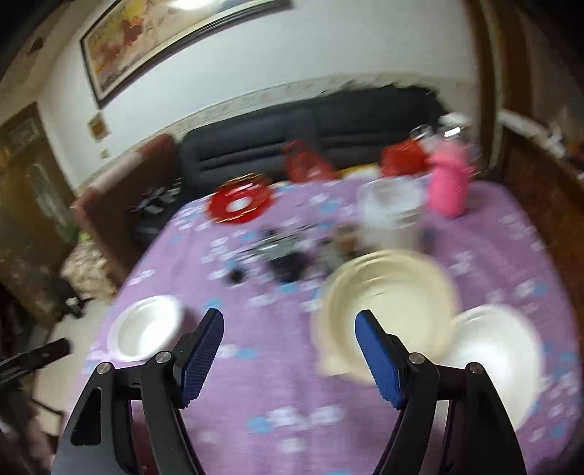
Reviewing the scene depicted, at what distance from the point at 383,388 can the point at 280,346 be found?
8.20 inches

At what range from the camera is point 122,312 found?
355 mm

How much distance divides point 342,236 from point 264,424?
9.23 inches

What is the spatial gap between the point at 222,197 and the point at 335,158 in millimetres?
834

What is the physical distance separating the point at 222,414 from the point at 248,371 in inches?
2.65

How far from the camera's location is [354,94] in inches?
41.20

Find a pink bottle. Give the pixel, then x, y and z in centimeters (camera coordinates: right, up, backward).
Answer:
(449, 183), at (27.6, 11.8, -29.8)

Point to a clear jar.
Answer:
[392, 212]

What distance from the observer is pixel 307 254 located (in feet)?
1.19

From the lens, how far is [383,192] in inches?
10.49

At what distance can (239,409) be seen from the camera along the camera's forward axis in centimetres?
21.2

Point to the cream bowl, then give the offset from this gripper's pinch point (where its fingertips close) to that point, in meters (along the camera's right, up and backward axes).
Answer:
[391, 307], offset (0.124, -0.031, -0.118)

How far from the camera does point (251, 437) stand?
0.18 m

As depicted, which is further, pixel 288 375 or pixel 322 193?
pixel 322 193

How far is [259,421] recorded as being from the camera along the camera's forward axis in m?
0.20

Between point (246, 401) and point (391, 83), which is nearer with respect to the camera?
point (246, 401)

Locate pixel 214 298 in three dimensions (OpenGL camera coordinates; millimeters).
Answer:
(-121, -75, -346)

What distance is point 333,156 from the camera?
115.2cm

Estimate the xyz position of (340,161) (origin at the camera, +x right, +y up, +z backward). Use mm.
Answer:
(288, 500, -1149)

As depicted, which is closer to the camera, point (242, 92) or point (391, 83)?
point (391, 83)
